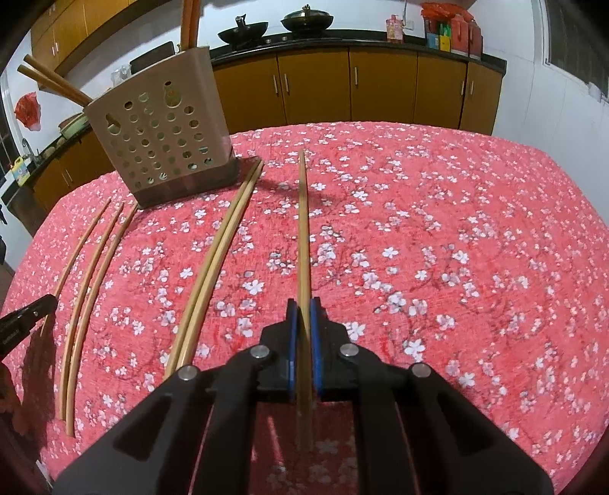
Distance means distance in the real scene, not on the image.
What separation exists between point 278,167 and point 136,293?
0.596ft

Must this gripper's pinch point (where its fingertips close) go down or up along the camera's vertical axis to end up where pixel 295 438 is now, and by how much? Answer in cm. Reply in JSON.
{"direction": "down", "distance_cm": 5.5}

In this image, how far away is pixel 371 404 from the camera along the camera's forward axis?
54mm

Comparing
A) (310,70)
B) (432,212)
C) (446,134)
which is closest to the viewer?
(432,212)

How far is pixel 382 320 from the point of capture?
0.399ft

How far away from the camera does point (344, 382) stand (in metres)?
0.07

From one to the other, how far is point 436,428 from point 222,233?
180 millimetres

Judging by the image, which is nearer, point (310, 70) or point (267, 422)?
point (267, 422)

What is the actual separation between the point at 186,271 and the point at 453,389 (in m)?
0.17

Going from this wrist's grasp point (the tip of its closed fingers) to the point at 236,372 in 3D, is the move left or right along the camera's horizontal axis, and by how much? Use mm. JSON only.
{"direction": "left", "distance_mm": 23}

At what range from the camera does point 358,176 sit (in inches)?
8.35

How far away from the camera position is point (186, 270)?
6.28 inches

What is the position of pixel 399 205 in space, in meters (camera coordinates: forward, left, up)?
(0.181, -0.080, 0.036)

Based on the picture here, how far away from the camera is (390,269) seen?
142 mm

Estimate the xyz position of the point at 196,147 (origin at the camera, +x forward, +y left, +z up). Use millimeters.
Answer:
(188, 100, 94)

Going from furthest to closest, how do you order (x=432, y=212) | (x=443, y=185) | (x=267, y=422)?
(x=443, y=185) > (x=432, y=212) > (x=267, y=422)

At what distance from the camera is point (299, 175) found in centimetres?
22.1

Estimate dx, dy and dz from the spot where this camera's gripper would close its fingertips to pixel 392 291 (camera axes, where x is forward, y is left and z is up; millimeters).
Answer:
(3, -53, 10)

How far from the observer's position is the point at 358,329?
0.393ft

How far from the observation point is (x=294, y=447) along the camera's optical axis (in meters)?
0.08

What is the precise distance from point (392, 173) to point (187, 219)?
0.20m

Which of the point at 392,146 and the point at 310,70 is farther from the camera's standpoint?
the point at 310,70

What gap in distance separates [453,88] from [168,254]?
65.94 inches

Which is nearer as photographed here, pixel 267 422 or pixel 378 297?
pixel 267 422

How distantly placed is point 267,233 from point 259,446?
14.2cm

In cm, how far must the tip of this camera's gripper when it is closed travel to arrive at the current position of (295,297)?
1.2

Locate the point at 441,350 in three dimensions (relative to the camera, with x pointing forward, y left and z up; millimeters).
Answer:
(104, -76, -56)
